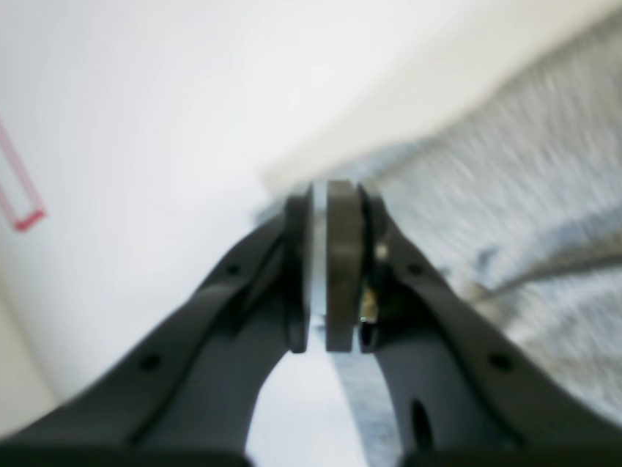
Input: What's the depth of pixel 362,122 in this frame? Roughly is fine.
Output: From the lens, pixel 362,122 is about 217 millimeters away.
Input: Is pixel 338,277 more remote from the camera than pixel 220,204?
Output: No.
Input: In this picture, how far from the camera is pixel 473,155? Roughly is fine.
Output: In this image, the depth of pixel 473,155 is roughly 187 millimeters.
Input: How much is the distance from pixel 220,204 to pixel 117,146? Roughly is fine.
Output: As the crow flies, pixel 220,204 to pixel 117,146 is 131 millimeters.
Input: Please tell me the depth of pixel 428,87 as seen from the camera. Roughly is fine.
Output: From the viewpoint of this photo, pixel 428,87 is 190 millimeters away.
Input: Quick one: depth of pixel 240,281? Roughly is fine.
Output: The depth of pixel 240,281 is 81 millimeters.
